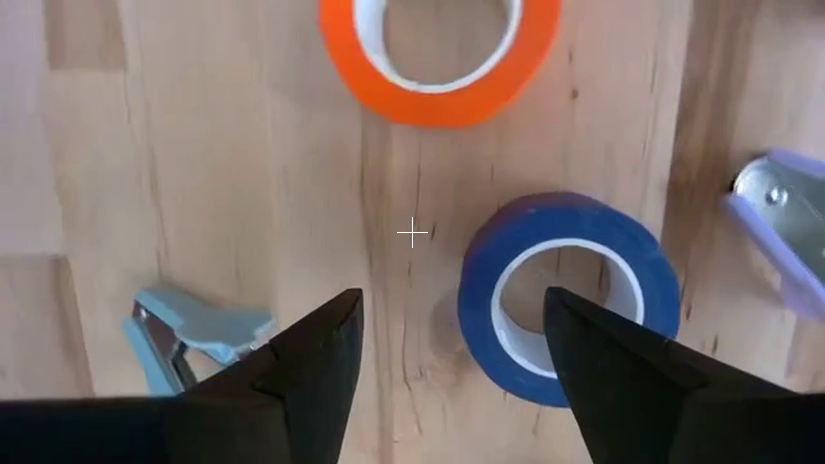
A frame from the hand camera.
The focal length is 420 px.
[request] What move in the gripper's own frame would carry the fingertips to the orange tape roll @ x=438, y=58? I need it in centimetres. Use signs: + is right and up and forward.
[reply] -0.5, +6.1, +4.7
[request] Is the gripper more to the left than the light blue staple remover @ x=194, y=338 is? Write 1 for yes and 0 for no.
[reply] 0
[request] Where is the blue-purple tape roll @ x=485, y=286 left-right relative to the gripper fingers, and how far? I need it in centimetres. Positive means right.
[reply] +0.8
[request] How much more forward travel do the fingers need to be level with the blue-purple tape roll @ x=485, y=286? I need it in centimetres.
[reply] 1.1
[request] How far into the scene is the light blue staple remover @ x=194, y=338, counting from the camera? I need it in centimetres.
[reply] 13.7
